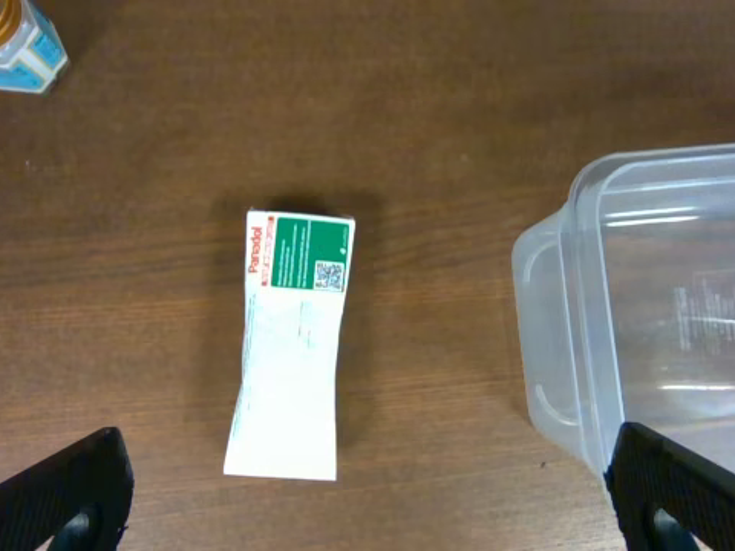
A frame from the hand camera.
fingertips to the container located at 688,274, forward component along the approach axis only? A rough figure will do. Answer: 18 cm
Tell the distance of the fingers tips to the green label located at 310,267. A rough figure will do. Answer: 14 cm
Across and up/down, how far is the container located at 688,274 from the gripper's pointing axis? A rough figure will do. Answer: right by 18 cm, down by 5 cm
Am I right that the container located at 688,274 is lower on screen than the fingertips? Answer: no
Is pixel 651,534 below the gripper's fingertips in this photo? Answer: yes
